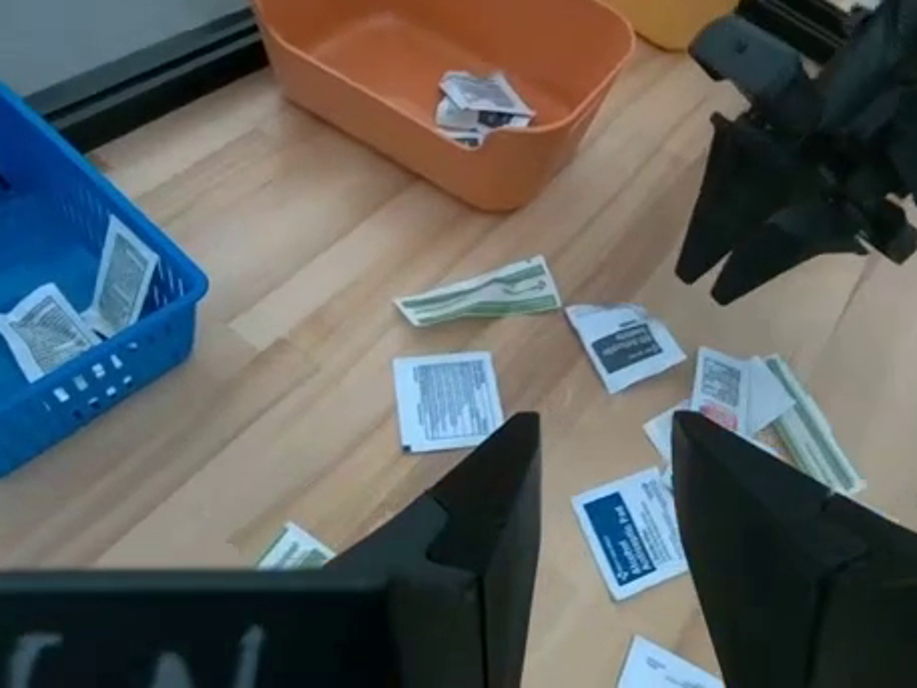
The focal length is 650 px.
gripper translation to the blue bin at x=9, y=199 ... Left 0.271 m, up 0.010 m and forward 0.214 m.
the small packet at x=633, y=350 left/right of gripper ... Right.
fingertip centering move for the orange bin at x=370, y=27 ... Left 0.136 m and up 0.101 m.
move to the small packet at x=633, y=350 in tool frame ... Right 0.034 m, down 0.074 m and forward 0.234 m.
